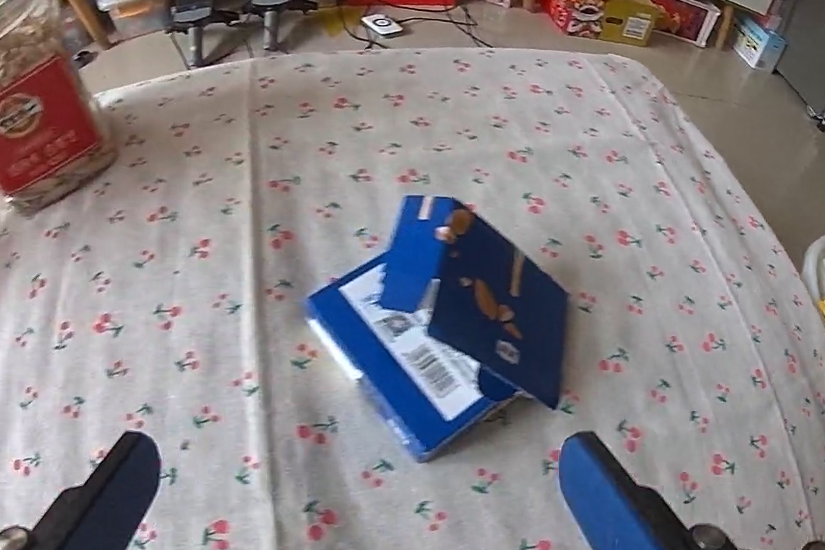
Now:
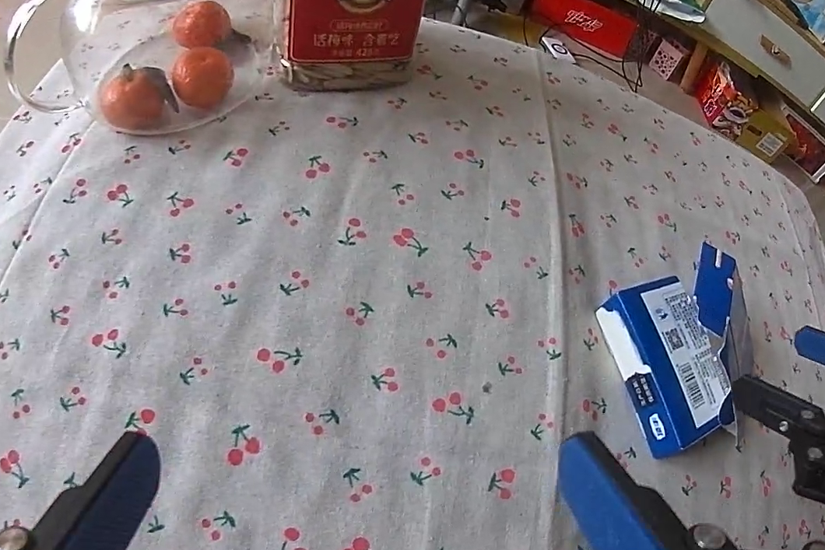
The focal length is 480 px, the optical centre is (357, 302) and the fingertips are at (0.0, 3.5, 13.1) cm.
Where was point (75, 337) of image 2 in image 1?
out of view
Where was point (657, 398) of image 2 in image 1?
[381, 401]
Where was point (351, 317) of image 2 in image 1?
[69, 413]
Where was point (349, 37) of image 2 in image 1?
[33, 156]
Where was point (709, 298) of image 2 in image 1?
[407, 266]
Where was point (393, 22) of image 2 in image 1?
[60, 124]
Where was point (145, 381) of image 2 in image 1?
out of view
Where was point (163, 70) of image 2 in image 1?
out of view
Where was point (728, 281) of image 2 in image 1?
[440, 231]
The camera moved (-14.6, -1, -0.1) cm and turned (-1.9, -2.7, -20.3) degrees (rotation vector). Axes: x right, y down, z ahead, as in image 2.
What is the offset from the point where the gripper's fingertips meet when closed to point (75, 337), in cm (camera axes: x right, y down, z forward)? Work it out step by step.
In image 1: out of view, so can't triangulate
Depth by eye ~ 19.7 cm
Right of the camera ~ -13.3 cm
Down from the camera ~ 1.6 cm
From the fingertips = (right, down, depth) - fingertips = (-13.3, 1.6, 19.7) - (0.0, 3.5, 13.1) = (-13.3, -1.9, 6.6) cm
Between the fingers? no
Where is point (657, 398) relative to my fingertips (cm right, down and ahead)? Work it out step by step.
In image 1: (381, 401)
Lens distortion: too large to triangulate
Depth by eye ~ 20.2 cm
Right of the camera ~ 15.0 cm
Down from the camera ~ 4.8 cm
From the fingertips = (right, down, depth) - fingertips = (15.0, 4.8, 20.2) - (0.0, 3.5, 13.1) = (15.0, 1.3, 7.1) cm
Between the fingers? no
